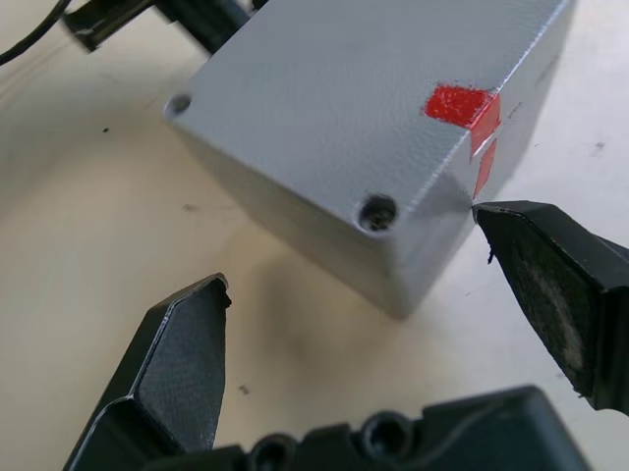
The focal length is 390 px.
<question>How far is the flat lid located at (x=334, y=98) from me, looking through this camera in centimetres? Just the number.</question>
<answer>8.9</answer>
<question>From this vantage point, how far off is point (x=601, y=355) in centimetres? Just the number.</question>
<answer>6.4</answer>
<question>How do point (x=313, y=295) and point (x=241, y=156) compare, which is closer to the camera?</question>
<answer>point (x=241, y=156)</answer>
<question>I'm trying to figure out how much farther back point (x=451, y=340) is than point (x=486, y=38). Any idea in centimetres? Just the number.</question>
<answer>3.4</answer>
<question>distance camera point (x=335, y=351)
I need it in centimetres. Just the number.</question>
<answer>12.4</answer>
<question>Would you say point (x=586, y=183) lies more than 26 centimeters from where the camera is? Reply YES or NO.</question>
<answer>NO</answer>
